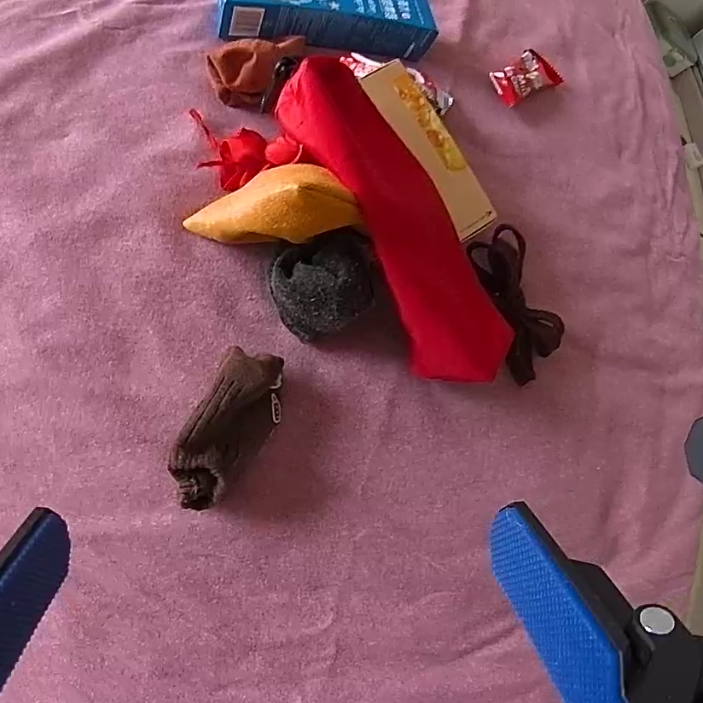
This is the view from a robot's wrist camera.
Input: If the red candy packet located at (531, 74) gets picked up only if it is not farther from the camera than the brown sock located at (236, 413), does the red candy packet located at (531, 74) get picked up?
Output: no
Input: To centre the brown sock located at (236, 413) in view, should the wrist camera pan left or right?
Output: left
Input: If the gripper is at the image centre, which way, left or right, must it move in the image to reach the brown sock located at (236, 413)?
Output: left
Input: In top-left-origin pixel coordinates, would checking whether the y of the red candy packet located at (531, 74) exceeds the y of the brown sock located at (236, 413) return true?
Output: no
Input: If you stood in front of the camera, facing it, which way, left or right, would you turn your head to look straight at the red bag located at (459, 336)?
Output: left
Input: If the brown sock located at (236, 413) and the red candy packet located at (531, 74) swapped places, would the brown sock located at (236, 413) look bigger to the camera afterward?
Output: no
